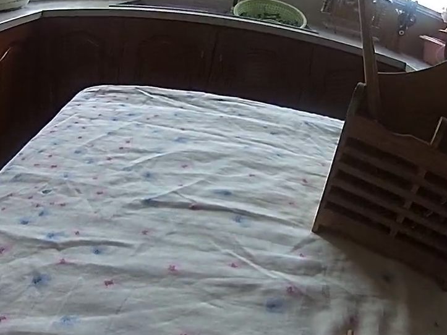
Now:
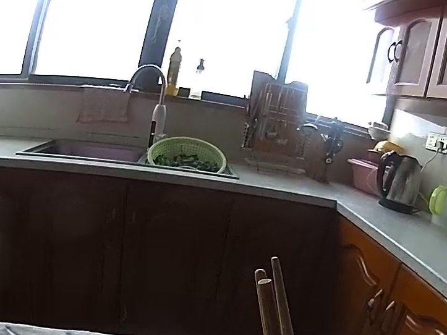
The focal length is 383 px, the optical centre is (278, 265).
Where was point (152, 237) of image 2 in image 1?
[235, 77]
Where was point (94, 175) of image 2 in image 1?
[186, 22]
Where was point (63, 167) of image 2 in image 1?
[155, 14]
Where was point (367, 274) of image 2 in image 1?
hidden
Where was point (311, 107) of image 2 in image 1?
out of view
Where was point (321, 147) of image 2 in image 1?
[395, 19]
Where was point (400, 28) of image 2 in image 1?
out of view
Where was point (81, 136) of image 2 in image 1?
out of view
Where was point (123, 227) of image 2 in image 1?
[210, 67]
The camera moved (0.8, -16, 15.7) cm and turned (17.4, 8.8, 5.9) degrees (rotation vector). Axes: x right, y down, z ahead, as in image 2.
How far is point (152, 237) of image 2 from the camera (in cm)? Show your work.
In image 1: (235, 77)
Lens distortion: too large to triangulate
Estimated depth ≈ 123.2 cm
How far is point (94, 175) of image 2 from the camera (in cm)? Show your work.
In image 1: (186, 22)
Lens distortion: too large to triangulate
Estimated depth ≈ 109.3 cm
